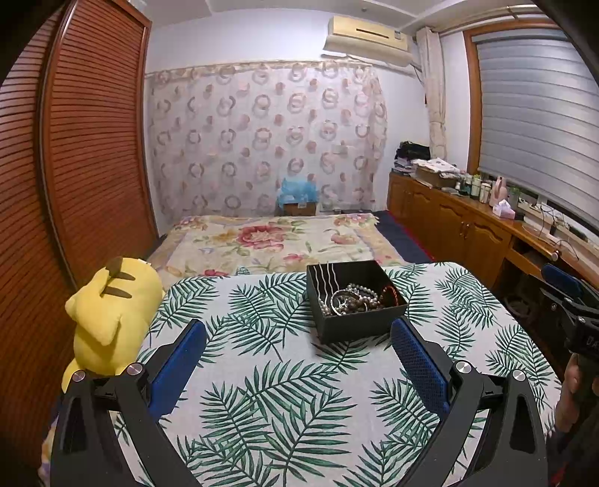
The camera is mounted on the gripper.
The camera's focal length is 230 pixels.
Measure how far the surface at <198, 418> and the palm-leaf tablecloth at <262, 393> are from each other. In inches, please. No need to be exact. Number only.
3
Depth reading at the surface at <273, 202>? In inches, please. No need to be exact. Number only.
87
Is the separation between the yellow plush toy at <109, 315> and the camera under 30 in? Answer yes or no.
Yes.
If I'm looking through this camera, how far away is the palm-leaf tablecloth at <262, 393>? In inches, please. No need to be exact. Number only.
9
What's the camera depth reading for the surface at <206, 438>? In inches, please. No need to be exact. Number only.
7
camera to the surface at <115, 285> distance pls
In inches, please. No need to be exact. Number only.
19
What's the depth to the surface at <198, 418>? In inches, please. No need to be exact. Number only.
8
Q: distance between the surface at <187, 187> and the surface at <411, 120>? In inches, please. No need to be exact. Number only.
95
